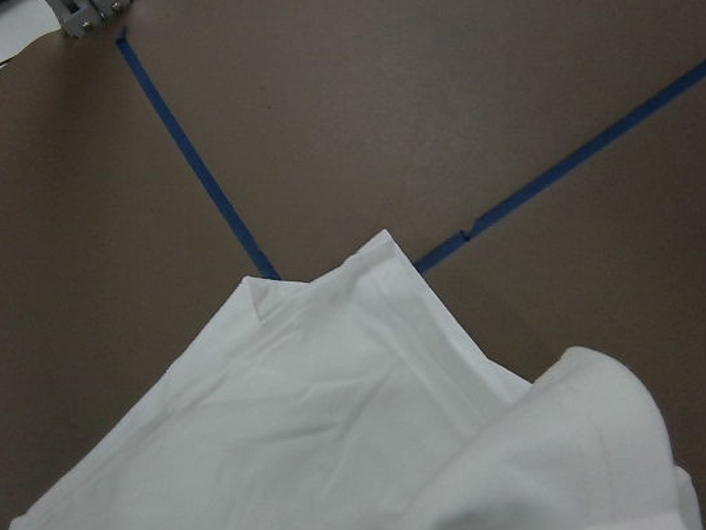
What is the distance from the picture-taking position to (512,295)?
392mm

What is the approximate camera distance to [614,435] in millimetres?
209

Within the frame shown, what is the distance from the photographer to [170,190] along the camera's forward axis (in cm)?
48.1

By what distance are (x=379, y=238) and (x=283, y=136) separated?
127mm

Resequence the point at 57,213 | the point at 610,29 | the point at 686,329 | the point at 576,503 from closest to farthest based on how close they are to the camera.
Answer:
the point at 576,503 < the point at 686,329 < the point at 610,29 < the point at 57,213

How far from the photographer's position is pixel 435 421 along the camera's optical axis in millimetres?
367

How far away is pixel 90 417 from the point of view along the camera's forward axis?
41.9 cm

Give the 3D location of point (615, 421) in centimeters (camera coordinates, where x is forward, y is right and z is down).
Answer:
(21.2, 9.2, 5.5)

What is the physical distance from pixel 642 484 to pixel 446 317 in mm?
192

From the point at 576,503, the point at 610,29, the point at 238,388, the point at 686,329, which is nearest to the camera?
the point at 576,503

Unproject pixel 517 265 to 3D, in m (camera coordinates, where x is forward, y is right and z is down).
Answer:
(0.399, 0.108, 0.000)

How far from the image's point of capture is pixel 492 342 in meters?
0.38

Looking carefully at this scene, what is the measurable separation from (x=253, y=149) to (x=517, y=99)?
0.20 meters

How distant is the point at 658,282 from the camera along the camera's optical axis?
377 mm

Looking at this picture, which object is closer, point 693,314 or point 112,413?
point 693,314

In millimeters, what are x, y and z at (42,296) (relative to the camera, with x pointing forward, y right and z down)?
(466, -238, 24)

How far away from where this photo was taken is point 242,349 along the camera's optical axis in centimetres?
41.3

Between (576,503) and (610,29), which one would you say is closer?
(576,503)

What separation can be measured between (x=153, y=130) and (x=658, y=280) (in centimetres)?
39.8

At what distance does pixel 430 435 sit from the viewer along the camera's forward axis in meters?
0.36

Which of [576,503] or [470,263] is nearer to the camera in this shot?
[576,503]

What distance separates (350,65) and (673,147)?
0.25 metres

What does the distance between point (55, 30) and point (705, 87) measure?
21.89 inches
